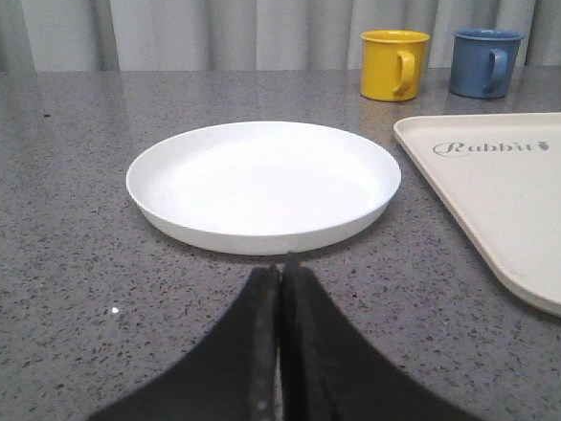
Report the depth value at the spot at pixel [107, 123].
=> 48.0 centimeters
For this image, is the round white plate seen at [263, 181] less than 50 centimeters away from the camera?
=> yes
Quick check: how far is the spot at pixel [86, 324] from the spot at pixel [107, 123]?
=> 30.9 centimeters
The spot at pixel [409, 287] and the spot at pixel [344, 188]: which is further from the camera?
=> the spot at pixel [344, 188]
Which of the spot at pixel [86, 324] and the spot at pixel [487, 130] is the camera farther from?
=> the spot at pixel [487, 130]
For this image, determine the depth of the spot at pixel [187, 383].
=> 6.9 centimeters
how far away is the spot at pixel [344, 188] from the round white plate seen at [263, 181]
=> 6.1 centimeters
